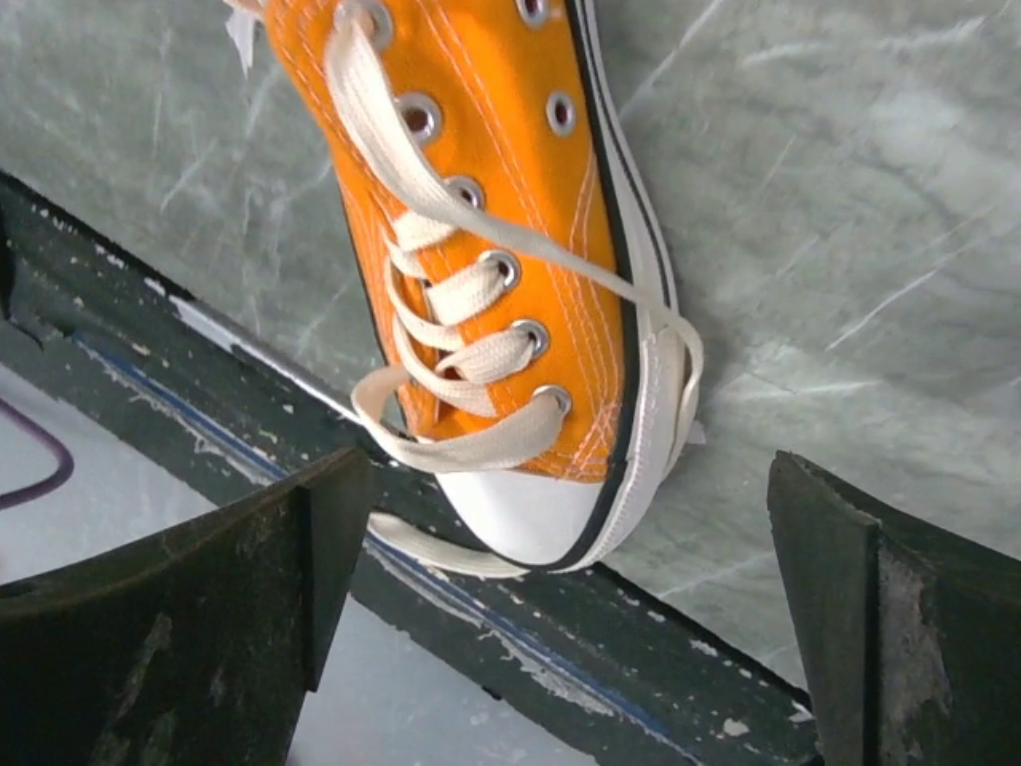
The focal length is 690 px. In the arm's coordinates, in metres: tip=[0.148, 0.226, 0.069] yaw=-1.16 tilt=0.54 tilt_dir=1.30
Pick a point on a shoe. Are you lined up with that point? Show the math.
Shoe: at (538, 339)
Spot straight below the gripper: (607, 417)
Error right in the image ≈ -0.013 m
Error up in the image ≈ 0.022 m
Image right, in the arm's axes = (cos(yaw), sin(yaw)) = (cos(-1.16), sin(-1.16)) = (0.399, -0.917)
Image up, in the arm's axes = (-sin(yaw), cos(yaw)) = (0.917, 0.399)
Move = error right × image right + error up × image up = -0.013 × (0.399, -0.917) + 0.022 × (0.917, 0.399) = (0.015, 0.021) m
Goal = tip + move = (0.148, 0.226) + (0.015, 0.021) = (0.163, 0.247) m
Distance to move = √(0.015² + 0.021²) = 0.026 m
Lined up (within 0.02 m)? 0.026 ≥ 0.02, so no
